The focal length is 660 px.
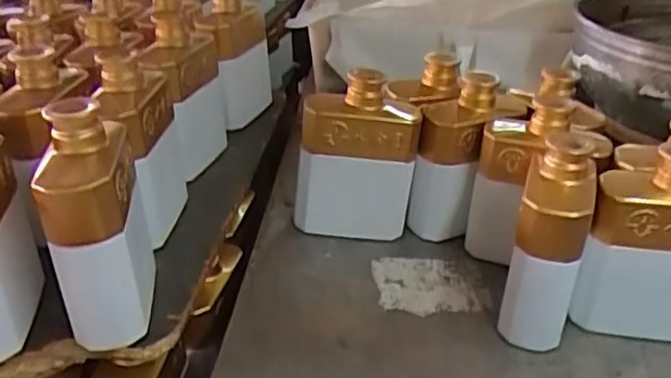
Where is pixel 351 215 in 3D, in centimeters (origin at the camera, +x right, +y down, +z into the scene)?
(1.7, 2.8, 69.5)

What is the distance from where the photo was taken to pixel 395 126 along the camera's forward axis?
638mm

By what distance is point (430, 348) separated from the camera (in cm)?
54.2

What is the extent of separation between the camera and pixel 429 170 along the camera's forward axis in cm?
65.5

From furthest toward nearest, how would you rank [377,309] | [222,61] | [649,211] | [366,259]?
[222,61] > [366,259] > [377,309] > [649,211]

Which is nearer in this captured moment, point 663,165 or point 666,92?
point 663,165

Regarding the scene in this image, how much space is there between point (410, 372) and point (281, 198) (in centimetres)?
28.9

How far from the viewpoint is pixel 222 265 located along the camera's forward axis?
657 millimetres

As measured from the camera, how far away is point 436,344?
0.547 meters

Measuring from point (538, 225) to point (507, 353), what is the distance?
114mm

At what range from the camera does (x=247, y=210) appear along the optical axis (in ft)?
2.640

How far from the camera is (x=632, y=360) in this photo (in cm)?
52.7

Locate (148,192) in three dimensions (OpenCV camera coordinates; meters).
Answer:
(-0.169, 0.003, 0.600)

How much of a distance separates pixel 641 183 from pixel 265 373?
32.4 cm

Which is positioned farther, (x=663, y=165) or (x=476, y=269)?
(x=476, y=269)

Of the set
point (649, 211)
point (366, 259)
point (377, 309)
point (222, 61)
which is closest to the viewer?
point (649, 211)

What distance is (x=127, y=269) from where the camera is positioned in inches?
18.94

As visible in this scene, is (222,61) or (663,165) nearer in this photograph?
(663,165)

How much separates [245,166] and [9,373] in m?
0.406

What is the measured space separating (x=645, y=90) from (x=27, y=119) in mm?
566

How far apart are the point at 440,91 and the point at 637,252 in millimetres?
248

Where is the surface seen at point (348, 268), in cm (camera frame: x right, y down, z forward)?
(1.3, 7.7, 64.1)

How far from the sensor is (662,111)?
2.137 feet
